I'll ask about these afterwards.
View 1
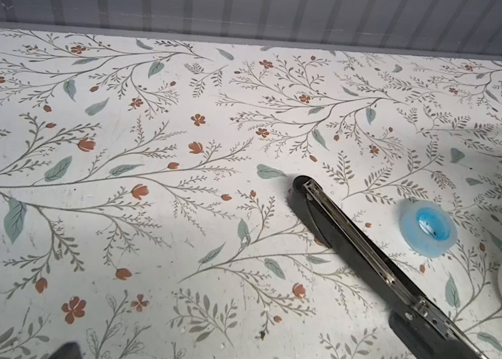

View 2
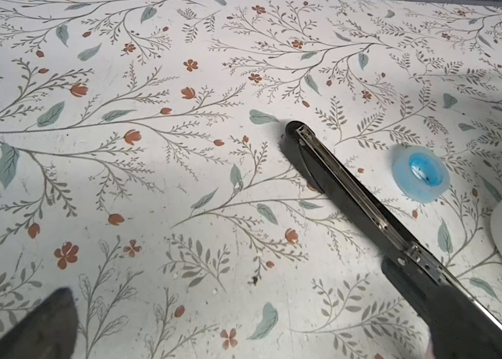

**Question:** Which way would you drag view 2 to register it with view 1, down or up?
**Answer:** down

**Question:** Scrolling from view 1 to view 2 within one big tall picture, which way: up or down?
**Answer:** down

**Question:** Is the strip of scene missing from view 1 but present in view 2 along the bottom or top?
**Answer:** bottom

